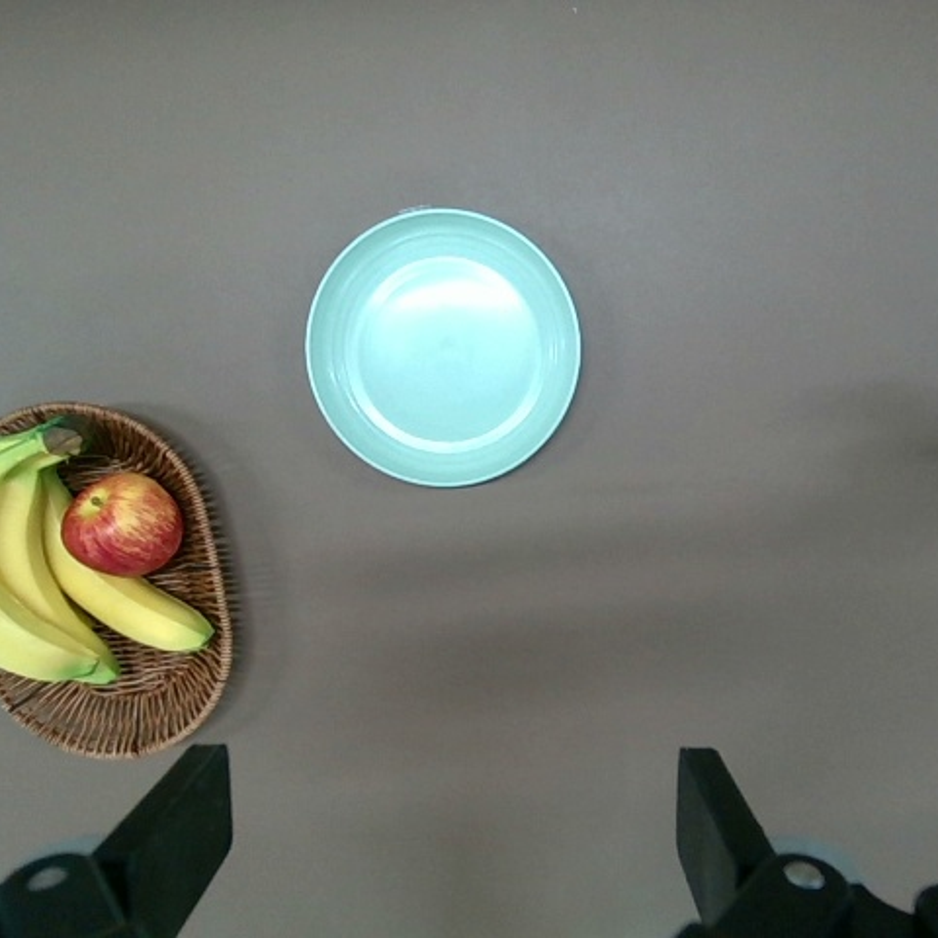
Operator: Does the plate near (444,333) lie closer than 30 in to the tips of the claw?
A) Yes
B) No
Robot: A) Yes
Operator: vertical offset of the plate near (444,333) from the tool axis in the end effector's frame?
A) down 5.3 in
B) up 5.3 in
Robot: B) up 5.3 in
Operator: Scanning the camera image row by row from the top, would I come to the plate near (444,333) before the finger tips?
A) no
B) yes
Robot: B) yes
